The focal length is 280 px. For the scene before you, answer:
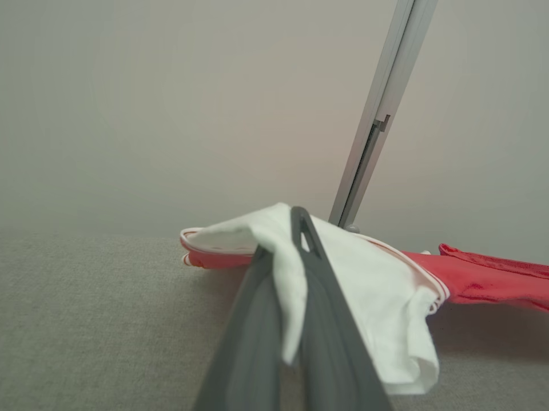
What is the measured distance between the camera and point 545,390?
0.207m

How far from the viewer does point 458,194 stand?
2.043ft

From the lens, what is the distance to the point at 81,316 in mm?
210

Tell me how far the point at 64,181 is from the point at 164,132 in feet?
0.739

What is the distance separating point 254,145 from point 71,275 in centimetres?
37.0

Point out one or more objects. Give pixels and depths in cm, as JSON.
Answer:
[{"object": "metal post", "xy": [377, 113], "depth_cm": 52.9}]

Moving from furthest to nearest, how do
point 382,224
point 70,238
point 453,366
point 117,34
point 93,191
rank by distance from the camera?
1. point 382,224
2. point 93,191
3. point 117,34
4. point 70,238
5. point 453,366

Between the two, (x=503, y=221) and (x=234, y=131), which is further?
(x=503, y=221)

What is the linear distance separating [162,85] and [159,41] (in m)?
0.069

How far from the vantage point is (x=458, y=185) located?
2.002ft

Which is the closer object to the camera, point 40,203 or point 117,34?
point 117,34

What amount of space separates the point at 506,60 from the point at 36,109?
859 mm

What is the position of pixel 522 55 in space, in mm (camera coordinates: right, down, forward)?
(476, -289, 476)

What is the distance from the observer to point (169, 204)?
0.596 metres

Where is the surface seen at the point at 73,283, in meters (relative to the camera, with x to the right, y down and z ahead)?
(-0.162, 0.064, 0.236)

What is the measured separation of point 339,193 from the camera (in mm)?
608

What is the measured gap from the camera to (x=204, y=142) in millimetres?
536

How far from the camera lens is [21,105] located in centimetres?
48.8
